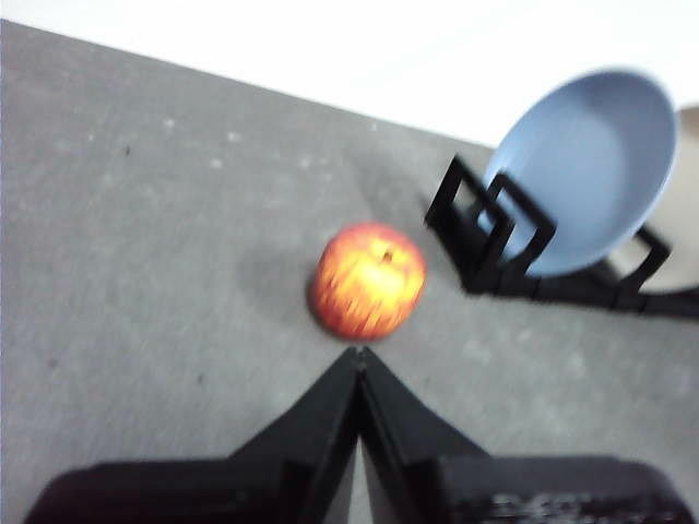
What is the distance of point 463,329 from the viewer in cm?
39.2

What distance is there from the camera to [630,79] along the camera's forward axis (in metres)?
0.44

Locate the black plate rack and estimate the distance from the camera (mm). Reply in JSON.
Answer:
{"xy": [492, 235], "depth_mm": 416}

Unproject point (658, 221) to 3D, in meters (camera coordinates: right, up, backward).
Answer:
(0.319, 0.044, -0.529)

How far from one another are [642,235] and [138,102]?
0.54 meters

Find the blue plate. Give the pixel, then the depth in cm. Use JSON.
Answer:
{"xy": [590, 165], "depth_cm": 46.6}

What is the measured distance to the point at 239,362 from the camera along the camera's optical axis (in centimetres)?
29.0

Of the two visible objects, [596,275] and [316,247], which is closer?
[316,247]

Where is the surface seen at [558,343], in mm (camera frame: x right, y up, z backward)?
(170, -68, -421)

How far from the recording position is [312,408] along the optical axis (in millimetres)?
95

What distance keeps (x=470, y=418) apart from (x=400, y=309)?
0.08 m

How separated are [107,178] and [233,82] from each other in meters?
0.33

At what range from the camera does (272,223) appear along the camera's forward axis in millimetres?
425

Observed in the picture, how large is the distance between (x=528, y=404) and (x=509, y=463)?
0.31m

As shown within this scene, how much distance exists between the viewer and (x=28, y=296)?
278mm

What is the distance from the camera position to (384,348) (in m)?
0.34

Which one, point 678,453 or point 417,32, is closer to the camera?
point 678,453

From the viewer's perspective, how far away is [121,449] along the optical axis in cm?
22.7

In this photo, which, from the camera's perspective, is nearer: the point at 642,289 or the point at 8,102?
the point at 8,102
